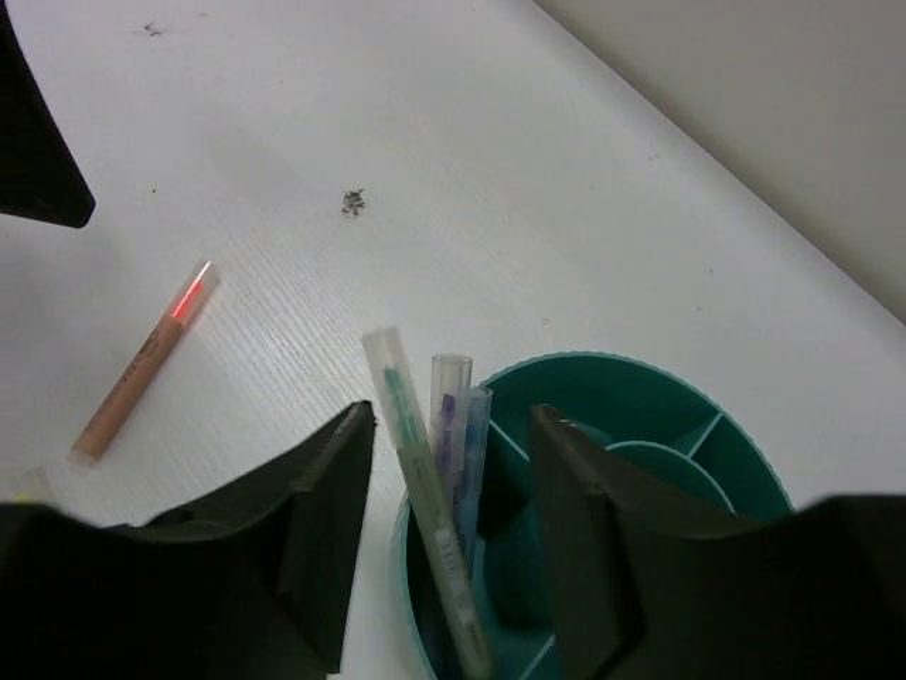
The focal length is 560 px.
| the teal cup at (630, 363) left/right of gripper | right |
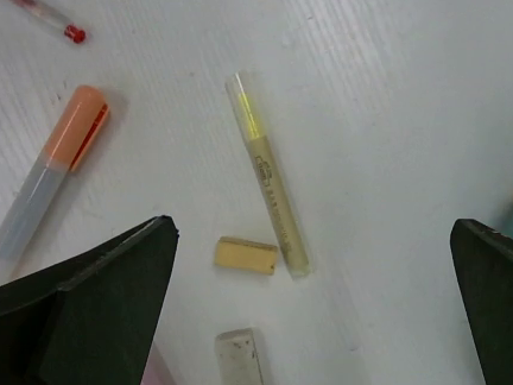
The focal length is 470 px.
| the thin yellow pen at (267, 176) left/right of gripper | left |
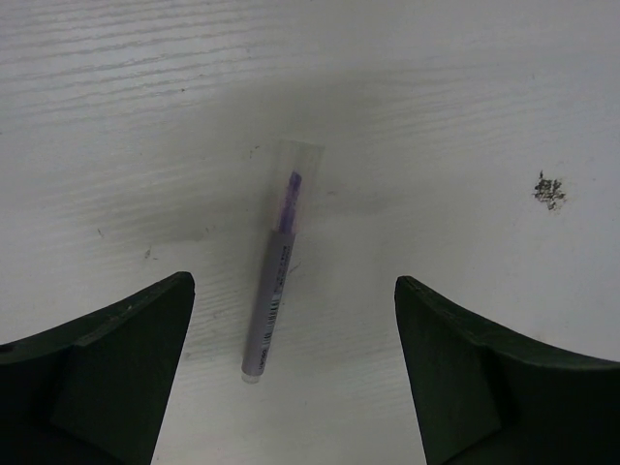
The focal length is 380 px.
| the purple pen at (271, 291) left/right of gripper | left |
